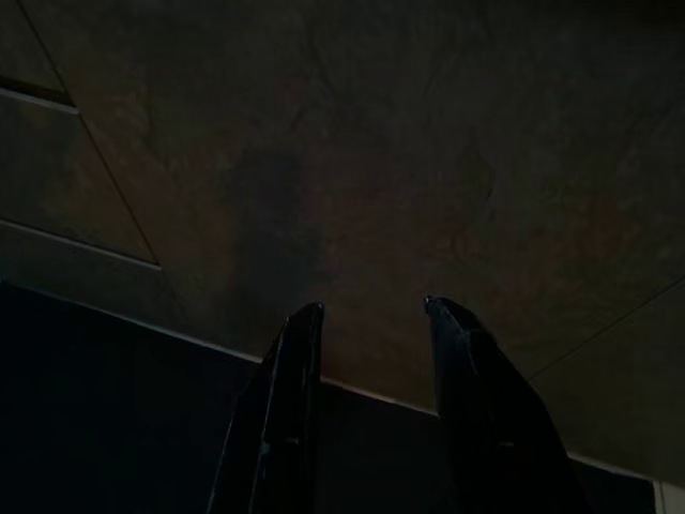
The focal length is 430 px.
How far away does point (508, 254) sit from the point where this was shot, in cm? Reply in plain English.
Point (508, 254) has a depth from the camera of 34.1 cm.
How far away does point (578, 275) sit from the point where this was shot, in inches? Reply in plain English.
The estimated depth of point (578, 275) from the camera is 13.4 in.
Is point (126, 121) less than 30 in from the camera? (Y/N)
Y
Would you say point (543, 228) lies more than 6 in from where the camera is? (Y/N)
Y
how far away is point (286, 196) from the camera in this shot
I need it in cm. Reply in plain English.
Relative to the camera, point (286, 196) sits at a depth of 36.0 cm.
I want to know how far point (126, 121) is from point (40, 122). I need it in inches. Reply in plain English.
A straight line from point (126, 121) to point (40, 122) would be 4.1 in long.
